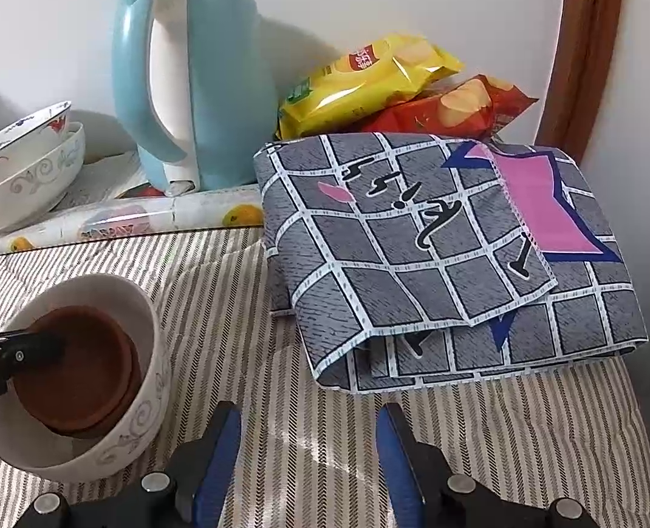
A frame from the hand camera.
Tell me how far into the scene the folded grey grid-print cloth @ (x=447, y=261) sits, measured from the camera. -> Around 0.232 metres.
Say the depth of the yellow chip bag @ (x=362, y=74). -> Its depth is about 0.323 metres.
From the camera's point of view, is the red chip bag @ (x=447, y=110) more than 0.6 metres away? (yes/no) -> no
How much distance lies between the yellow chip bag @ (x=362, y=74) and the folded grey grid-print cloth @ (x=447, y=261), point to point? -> Somewhere around 0.204 metres.
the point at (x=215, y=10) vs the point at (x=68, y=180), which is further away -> The point at (x=68, y=180) is the more distant one.
